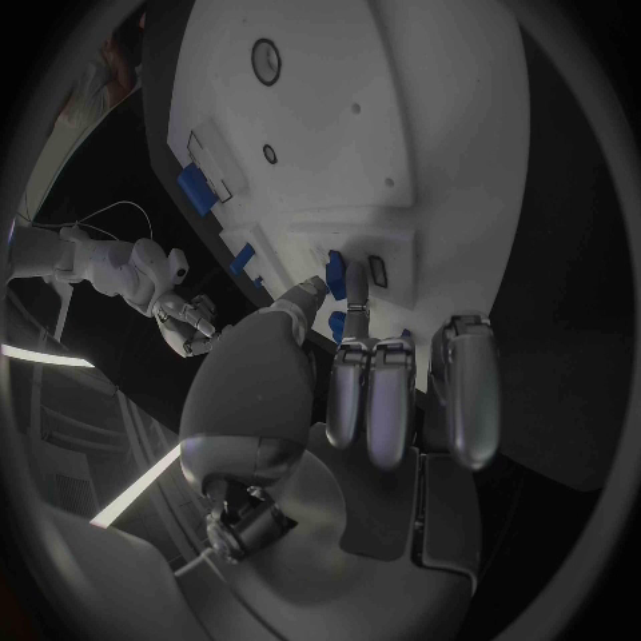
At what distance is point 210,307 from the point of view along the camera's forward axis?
1.128 feet

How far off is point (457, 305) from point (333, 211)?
101mm

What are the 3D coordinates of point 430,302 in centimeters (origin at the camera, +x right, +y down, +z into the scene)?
(7.8, -1.1, 11.7)

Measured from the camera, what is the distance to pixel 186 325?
0.32m

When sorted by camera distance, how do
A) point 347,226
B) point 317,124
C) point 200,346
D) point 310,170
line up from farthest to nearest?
point 200,346, point 347,226, point 310,170, point 317,124

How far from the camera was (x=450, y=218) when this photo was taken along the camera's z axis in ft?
0.23

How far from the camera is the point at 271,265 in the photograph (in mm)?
231

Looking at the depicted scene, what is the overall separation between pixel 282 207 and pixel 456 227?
12.7 centimetres

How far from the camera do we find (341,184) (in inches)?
3.52

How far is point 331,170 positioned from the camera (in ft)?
0.28

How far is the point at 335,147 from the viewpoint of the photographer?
74 mm

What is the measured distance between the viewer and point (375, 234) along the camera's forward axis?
0.10 meters

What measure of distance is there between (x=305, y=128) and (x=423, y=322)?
140 millimetres

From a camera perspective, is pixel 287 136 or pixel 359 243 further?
pixel 359 243

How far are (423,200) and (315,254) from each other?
10.0 cm

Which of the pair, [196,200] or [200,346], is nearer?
[196,200]

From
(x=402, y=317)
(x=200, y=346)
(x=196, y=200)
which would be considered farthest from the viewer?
(x=200, y=346)

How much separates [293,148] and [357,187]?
4.5 cm

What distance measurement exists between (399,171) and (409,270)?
5.0 cm

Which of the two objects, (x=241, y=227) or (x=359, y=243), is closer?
(x=359, y=243)

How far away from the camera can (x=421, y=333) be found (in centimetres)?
14.8

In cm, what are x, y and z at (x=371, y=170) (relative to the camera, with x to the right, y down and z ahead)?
(2.3, -5.7, 7.2)

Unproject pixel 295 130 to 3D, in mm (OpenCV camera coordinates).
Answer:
(-15, -85, 78)
